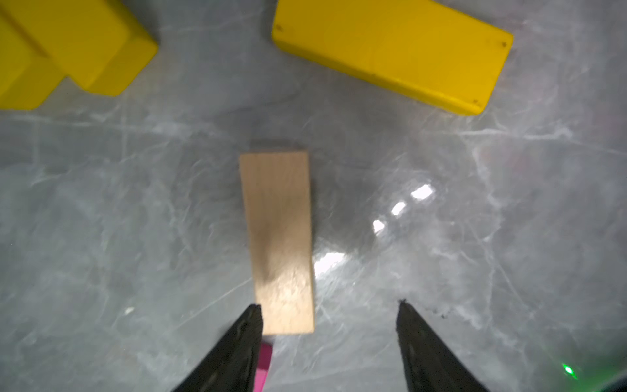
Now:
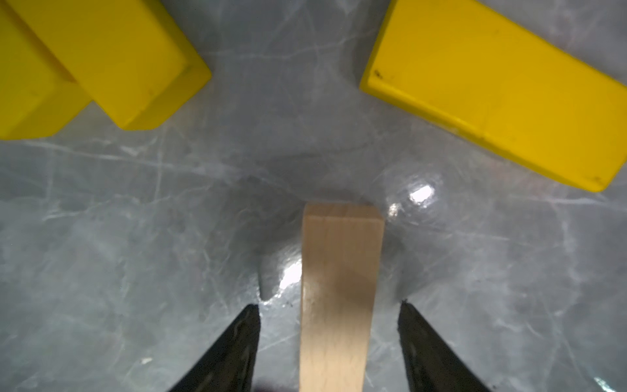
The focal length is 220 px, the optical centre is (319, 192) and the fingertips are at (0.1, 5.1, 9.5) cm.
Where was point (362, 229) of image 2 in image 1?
[288, 162]
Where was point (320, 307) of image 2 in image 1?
[265, 236]
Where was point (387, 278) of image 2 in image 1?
[328, 216]
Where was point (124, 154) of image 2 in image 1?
[94, 120]
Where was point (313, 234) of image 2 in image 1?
[248, 170]
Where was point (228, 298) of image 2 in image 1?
[194, 245]
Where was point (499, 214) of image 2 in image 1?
[416, 149]
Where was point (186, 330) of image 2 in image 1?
[160, 278]
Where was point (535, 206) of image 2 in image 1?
[446, 139]
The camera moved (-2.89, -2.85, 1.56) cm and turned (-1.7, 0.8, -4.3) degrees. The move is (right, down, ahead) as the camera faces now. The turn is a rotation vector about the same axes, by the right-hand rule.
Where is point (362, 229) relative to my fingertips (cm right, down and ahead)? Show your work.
In image 1: (288, 162)
Lens distortion: small
With the camera's turn undone = (288, 162) rotated by (1.7, -0.8, 4.3) degrees = (287, 153)
Parallax in y = 153 − 229 = -76 px
Pixels from centre = 153 − 192 = -39 px
Depth = (focal length × move down − pixels from centre × move ahead) ÷ parallax = (220 × (-2.85) − (-39) × 1.56) ÷ (-76) = (-627 − (-60.84)) ÷ (-76) = -566.16 ÷ (-76) = 7.4 cm
Right of the camera = (x − centre x) × depth ÷ focal length = (362 − 319) × 7.4 ÷ 220 = 1.4 cm
Down from the camera = (y − centre y) × depth ÷ focal length = (229 − 192) × 7.4 ÷ 220 = 1.2 cm
Offset = (right, down, depth) − fingertips = (1.4, 1.2, 7.4) − (0.1, 5.1, 9.5) = (1.3, -3.9, -2.1) cm
Is that point where the fingertips would close? no
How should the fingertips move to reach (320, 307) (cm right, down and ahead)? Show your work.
In image 1: (265, 236)
Lens distortion: small
With the camera's turn undone = (265, 236) rotated by (1.7, -0.8, 4.3) degrees = (259, 225)
Parallax in y = 225 − 307 = -82 px
Pixels from centre = 225 − 192 = 33 px
Depth = (focal length × move down − pixels from centre × move ahead) ÷ parallax = (220 × (-2.85) − 33 × 1.56) ÷ (-82) = (-627 − 51.48) ÷ (-82) = -678.48 ÷ (-82) = 8.3 cm
Right of the camera ≈ 0.0 cm
Down from the camera ≈ 4.0 cm
Offset = (right, down, depth) − fingertips = (0.0, 4.0, 8.3) − (0.1, 5.1, 9.5) = (-0.1, -1.1, -1.2) cm
Is that point where the fingertips would close? maybe
